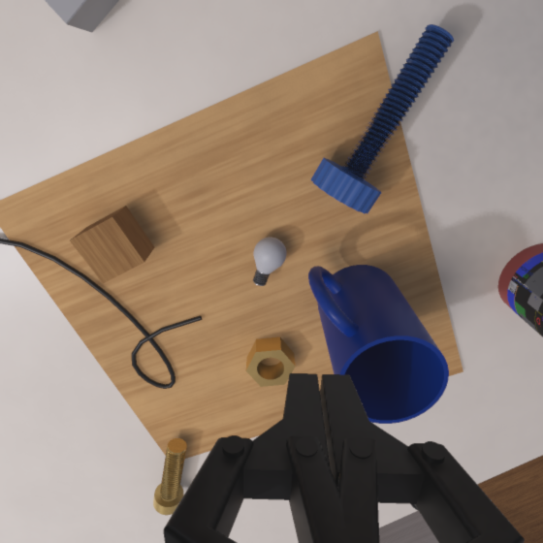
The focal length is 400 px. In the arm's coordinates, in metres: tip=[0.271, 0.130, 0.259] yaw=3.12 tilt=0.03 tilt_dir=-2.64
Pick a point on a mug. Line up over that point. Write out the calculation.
Mug: pixel (376, 318)
Where the gripper would land: (283, 193)
Offset right in the picture ≈ 0.059 m
Offset up in the picture ≈ -0.061 m
Picture right, in the arm's axes = (cos(yaw), sin(yaw)) = (cos(3.12), sin(3.12)) = (-1.000, 0.022)
Picture up, in the arm's axes = (-sin(yaw), cos(yaw)) = (-0.022, -1.000)
Move = offset right × picture right + offset up × picture up = 0.059 × (-1.000, 0.022) + (-0.061) × (-0.022, -1.000) = (-0.058, 0.062) m
New position = tip + move = (0.271, 0.130) + (-0.058, 0.062) = (0.213, 0.192) m
Distance to move = √((-0.058)² + 0.062²) = 0.085 m
Already lined up (within 0.02 m)? 0.085 ≥ 0.02, so no
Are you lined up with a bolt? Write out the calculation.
Bolt: pixel (383, 124)
Where the gripper would land: (283, 193)
Offset right in the picture ≈ 0.062 m
Offset up in the picture ≈ 0.054 m
Picture right, in the arm's axes = (cos(yaw), sin(yaw)) = (cos(3.12), sin(3.12)) = (-1.000, 0.022)
Picture up, in the arm's axes = (-sin(yaw), cos(yaw)) = (-0.022, -1.000)
Move = offset right × picture right + offset up × picture up = 0.062 × (-1.000, 0.022) + 0.054 × (-0.022, -1.000) = (-0.063, -0.053) m
New position = tip + move = (0.271, 0.130) + (-0.063, -0.053) = (0.208, 0.077) m
Distance to move = √((-0.063)² + (-0.053)²) = 0.082 m
Lined up (within 0.02 m)? 0.082 ≥ 0.02, so no
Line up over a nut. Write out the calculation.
Nut: pixel (270, 371)
Where the gripper would land: (283, 193)
Offset right in the picture ≈ -0.006 m
Offset up in the picture ≈ -0.165 m
Picture right, in the arm's axes = (cos(yaw), sin(yaw)) = (cos(3.12), sin(3.12)) = (-1.000, 0.022)
Picture up, in the arm's axes = (-sin(yaw), cos(yaw)) = (-0.022, -1.000)
Move = offset right × picture right + offset up × picture up = -0.006 × (-1.000, 0.022) + (-0.165) × (-0.022, -1.000) = (0.010, 0.165) m
New position = tip + move = (0.271, 0.130) + (0.010, 0.165) = (0.281, 0.295) m
Distance to move = √(0.010² + 0.165²) = 0.165 m
Already lined up (within 0.02 m)? 0.165 ≥ 0.02, so no
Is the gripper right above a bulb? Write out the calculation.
Bulb: pixel (268, 259)
Where the gripper would land: (283, 193)
Offset right in the picture ≈ -0.011 m
Offset up in the picture ≈ -0.045 m
Picture right, in the arm's axes = (cos(yaw), sin(yaw)) = (cos(3.12), sin(3.12)) = (-1.000, 0.022)
Picture up, in the arm's axes = (-sin(yaw), cos(yaw)) = (-0.022, -1.000)
Move = offset right × picture right + offset up × picture up = -0.011 × (-1.000, 0.022) + (-0.045) × (-0.022, -1.000) = (0.012, 0.045) m
New position = tip + move = (0.271, 0.130) + (0.012, 0.045) = (0.283, 0.175) m
Distance to move = √(0.012² + 0.045²) = 0.047 m
Lined up (within 0.02 m)? 0.047 ≥ 0.02, so no
